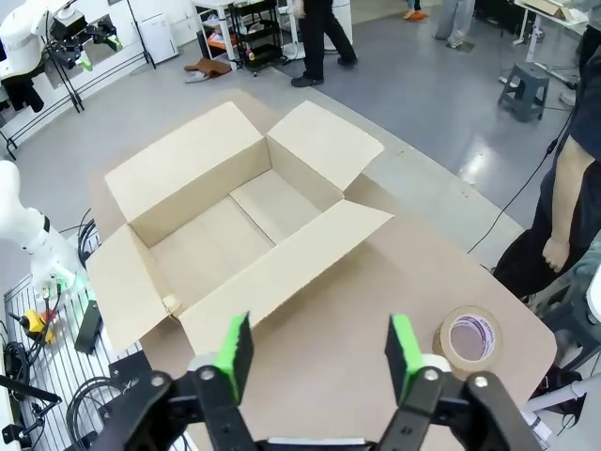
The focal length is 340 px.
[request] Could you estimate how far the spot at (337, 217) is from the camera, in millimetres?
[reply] About 539 millimetres.
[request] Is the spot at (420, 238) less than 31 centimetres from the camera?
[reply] No.
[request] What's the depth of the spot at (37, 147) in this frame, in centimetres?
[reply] About 275.9 centimetres.
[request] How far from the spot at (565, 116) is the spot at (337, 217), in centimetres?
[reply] About 302.6 centimetres.
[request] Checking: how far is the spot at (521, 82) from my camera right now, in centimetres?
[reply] About 203.2 centimetres.
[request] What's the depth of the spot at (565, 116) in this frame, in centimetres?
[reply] About 219.7 centimetres.
